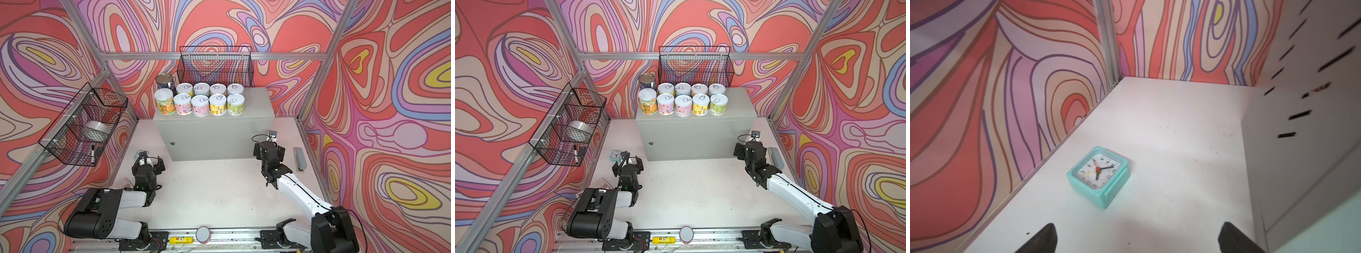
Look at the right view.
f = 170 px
Operator: Guess how far the mint-green square clock at <1098, 176> is from the lens.
A. 5.0 cm
B. 20.8 cm
C. 8.0 cm
D. 12.9 cm
Robot: B.
Operator: Looking at the image, how far left or right of the fingertips is the mint-green square clock at <1098, 176>?
A. right 4.7 cm
B. left 4.7 cm
Robot: B.
